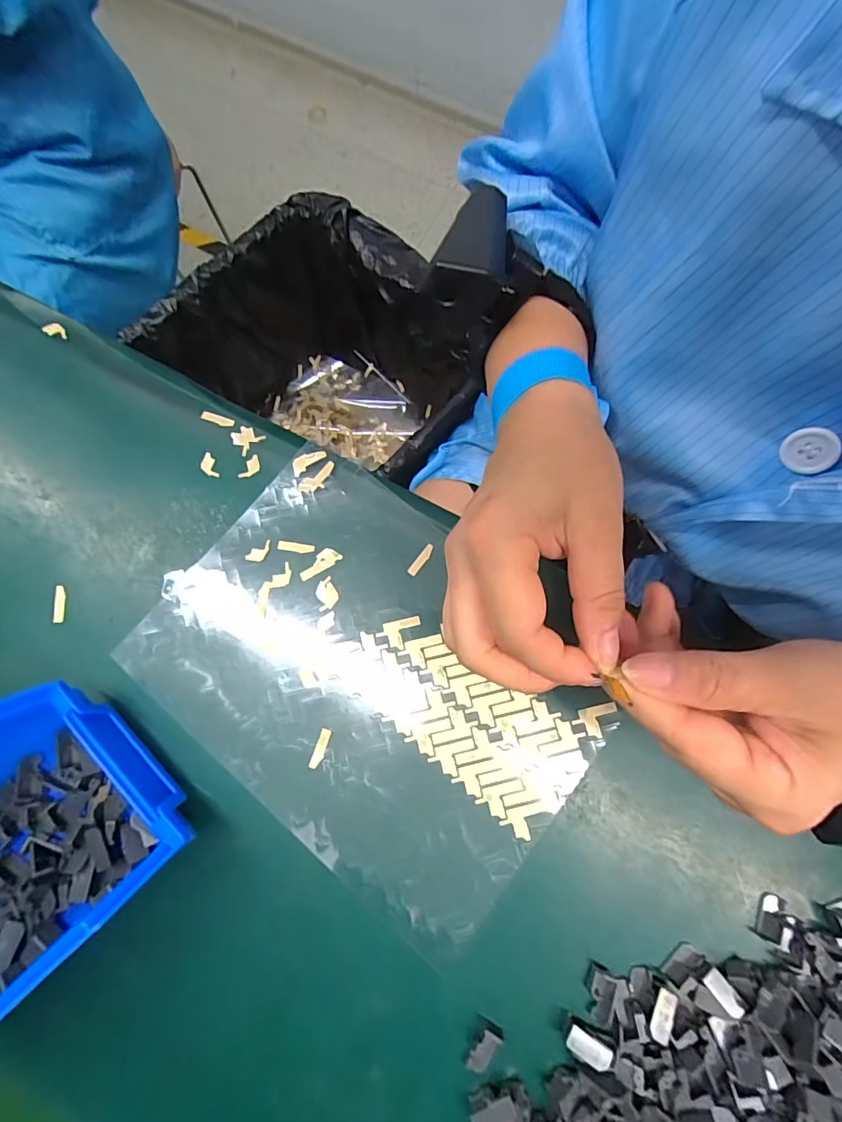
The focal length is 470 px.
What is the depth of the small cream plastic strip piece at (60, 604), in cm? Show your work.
Edges: (61, 584), (58, 624)
Real span: about 2.4 cm
Span in pixels = sqrt((61 - 58)^2 + (624 - 584)^2) = 40 px
Depth = focal length * real span / span in pixels = 470 * 2.4 / 40 = 28.2 cm
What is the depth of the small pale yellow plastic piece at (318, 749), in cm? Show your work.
Edges: (328, 729), (312, 770)
Real span: about 2.4 cm
Span in pixels = sqrt((328 - 312)^2 + (770 - 729)^2) = 44 px
Depth = focal length * real span / span in pixels = 470 * 2.4 / 44 = 25.6 cm
